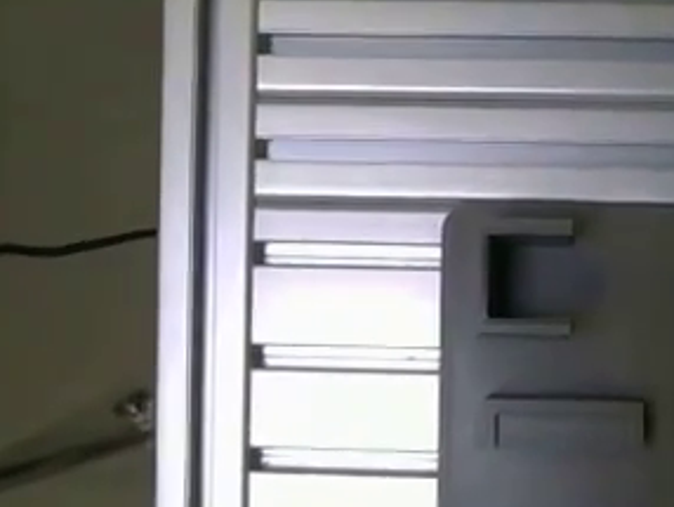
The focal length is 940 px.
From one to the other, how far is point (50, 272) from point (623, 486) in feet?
3.537

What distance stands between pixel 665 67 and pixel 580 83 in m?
0.032

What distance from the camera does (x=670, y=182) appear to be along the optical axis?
0.338m

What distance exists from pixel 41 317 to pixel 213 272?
977 mm

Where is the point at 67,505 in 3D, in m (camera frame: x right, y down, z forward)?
(-0.350, 0.333, 1.266)

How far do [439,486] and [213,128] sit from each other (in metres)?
0.164

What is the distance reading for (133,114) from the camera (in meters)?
1.285

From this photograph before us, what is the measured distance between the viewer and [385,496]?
0.353 metres

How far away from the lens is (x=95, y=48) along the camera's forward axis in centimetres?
130.4

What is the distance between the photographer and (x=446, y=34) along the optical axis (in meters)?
0.362

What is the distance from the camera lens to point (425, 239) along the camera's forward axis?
358mm

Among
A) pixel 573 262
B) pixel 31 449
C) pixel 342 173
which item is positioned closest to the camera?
pixel 573 262

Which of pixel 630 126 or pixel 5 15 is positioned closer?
pixel 630 126

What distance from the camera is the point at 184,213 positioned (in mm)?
377

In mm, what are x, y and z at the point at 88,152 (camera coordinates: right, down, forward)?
(-314, -127, 1295)

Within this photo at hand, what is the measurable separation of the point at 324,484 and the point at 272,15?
0.181 meters

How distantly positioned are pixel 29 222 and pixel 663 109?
109.3 cm

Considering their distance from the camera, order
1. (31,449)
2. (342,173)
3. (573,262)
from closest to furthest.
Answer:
(573,262)
(342,173)
(31,449)

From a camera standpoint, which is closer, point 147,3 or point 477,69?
point 477,69

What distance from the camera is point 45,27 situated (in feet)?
4.339

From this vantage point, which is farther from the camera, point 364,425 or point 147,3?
point 147,3

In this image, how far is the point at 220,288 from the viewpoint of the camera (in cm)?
37.2

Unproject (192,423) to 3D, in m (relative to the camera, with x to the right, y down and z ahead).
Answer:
(-0.055, 0.066, 0.371)
